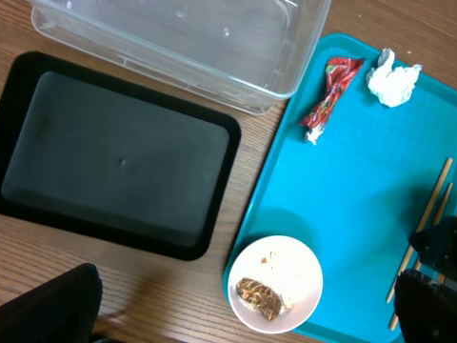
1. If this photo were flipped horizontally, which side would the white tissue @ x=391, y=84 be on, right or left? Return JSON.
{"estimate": "left"}
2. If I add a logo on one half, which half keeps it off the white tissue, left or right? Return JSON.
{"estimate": "left"}
